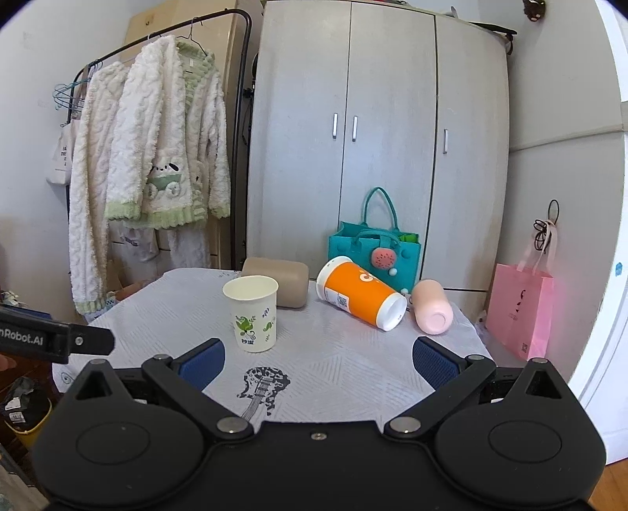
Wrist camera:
Operator: Can you tell how far point [555, 155] is from the camera in centimeters?
Robot: 69.0 centimetres
Operator: depth of point [355, 37]
Use centimeters.
Robot: 86.3 centimetres
Operator: Relative to the camera, is point [449, 343] farther off than point [337, 212]?
Robot: no
